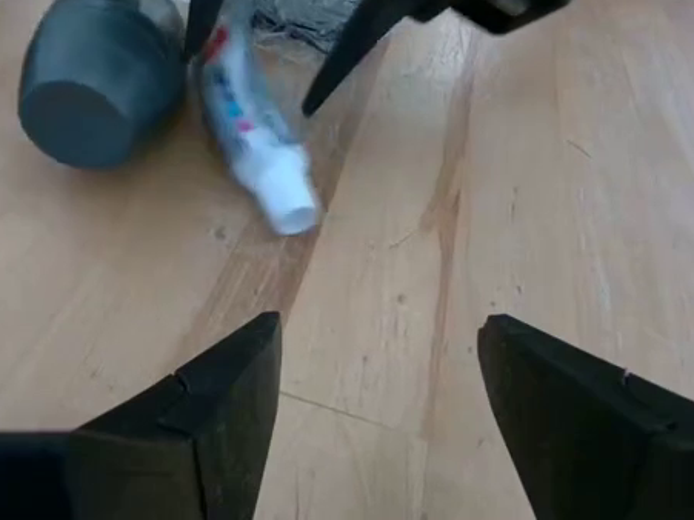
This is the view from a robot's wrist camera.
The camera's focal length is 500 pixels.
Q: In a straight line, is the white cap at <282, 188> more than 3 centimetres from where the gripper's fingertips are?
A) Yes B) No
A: A) Yes
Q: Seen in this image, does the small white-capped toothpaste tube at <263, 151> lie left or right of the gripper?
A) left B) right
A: A) left
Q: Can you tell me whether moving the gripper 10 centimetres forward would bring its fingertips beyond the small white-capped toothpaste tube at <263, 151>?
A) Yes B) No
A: A) Yes
